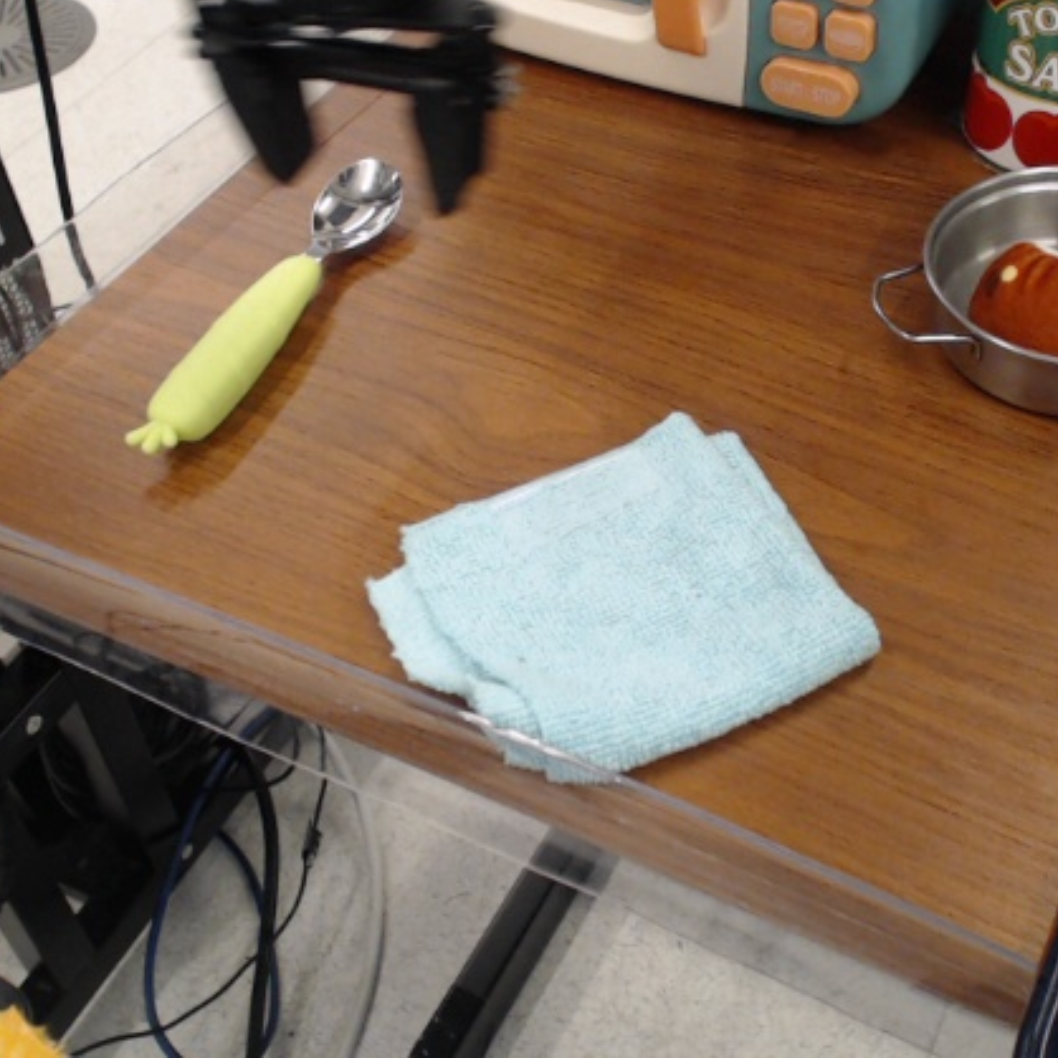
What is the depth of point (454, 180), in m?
0.455
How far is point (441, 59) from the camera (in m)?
0.434
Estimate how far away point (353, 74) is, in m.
0.450
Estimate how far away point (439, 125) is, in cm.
44.0
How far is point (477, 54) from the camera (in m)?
0.433
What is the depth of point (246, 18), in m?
0.451
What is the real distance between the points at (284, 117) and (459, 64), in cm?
7.4
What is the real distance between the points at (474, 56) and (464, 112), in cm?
1.6
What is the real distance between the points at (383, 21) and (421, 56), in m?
0.021
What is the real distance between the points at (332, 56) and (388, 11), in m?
0.029
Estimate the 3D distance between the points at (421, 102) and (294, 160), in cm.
7.1
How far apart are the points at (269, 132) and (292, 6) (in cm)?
5.0
